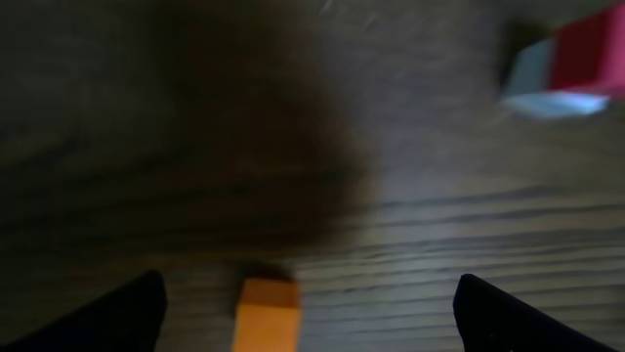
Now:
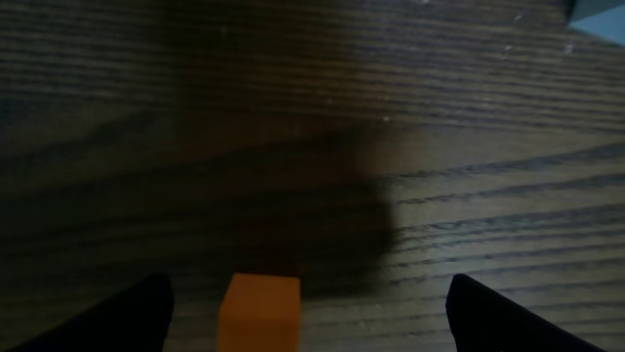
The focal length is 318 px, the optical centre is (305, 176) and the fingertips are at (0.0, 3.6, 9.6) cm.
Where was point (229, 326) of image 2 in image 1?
[246, 313]
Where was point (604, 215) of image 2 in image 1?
[531, 240]
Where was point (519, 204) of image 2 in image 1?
[464, 229]
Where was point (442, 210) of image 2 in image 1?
[407, 233]
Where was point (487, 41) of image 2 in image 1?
[442, 109]
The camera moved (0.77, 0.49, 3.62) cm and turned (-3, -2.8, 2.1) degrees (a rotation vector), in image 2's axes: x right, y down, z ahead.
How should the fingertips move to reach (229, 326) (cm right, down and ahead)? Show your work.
Match in image 1: (246, 313)
Lens distortion: small
Corrected for the turn = (246, 313) rotated by (3, 2.8, -2.1) degrees = (268, 294)
Parallax in x = 268 - 229 = 39 px
Pixels from centre = 268 - 305 = -37 px
Depth = (focal length × move right - pixels from centre × move ahead) / parallax = (318 × 0.77 - (-37) × 3.62) / 39 = (244.86 - (-133.94)) / 39 = 378.8 / 39 = 9.7 cm
Right of the camera = (x - centre x) × depth / focal length = (229 - 305) × 9.7 / 318 = -2.3 cm
Down from the camera = (y - centre y) × depth / focal length = (326 - 176) × 9.7 / 318 = 4.6 cm
Offset = (right, down, depth) - fingertips = (-2.3, 4.6, 9.7) - (0.0, 3.6, 9.6) = (-2.3, 1.0, 0.1) cm
Between the fingers? maybe
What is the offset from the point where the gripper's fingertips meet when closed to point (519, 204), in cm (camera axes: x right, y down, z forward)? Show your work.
Match in image 1: (464, 229)
Lens distortion: small
Corrected for the turn = (464, 229) rotated by (3, 2.8, -2.1) degrees = (484, 207)
Parallax in x = 484 - 519 = -35 px
Pixels from centre = 484 - 305 = 179 px
Depth = (focal length × move right - pixels from centre × move ahead) / parallax = (318 × 0.77 - 179 × 3.62) / (-35) = (244.86 - 647.98) / (-35) = -403.12 / (-35) = 11.5 cm
Right of the camera = (x - centre x) × depth / focal length = (519 - 305) × 11.5 / 318 = 7.7 cm
Down from the camera = (y - centre y) × depth / focal length = (204 - 176) × 11.5 / 318 = 1.0 cm
Offset = (right, down, depth) - fingertips = (7.7, 1.0, 11.5) - (0.0, 3.6, 9.6) = (7.7, -2.6, 1.9) cm
Between the fingers? no
